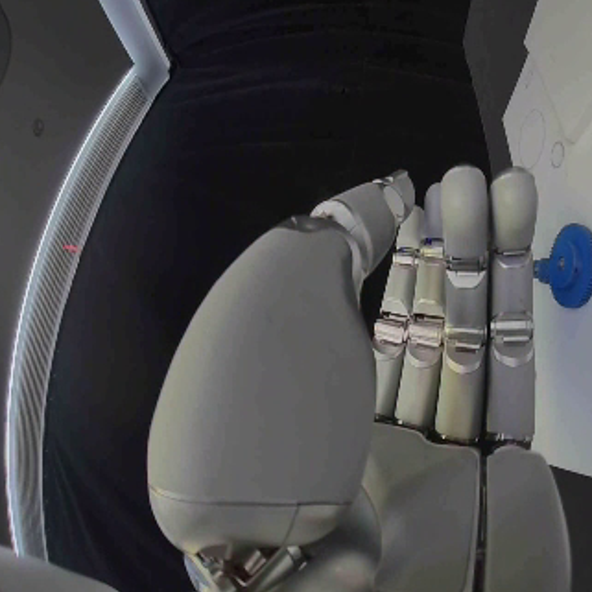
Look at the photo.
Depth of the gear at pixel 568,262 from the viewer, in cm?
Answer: About 12.2 centimeters.
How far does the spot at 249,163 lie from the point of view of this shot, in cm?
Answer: Roughly 89.2 centimeters.
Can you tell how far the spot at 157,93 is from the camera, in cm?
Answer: 127.0 centimeters, roughly.
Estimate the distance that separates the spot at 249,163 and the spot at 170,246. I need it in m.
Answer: Looks like 0.402 meters.
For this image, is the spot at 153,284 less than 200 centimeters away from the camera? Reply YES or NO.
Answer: YES
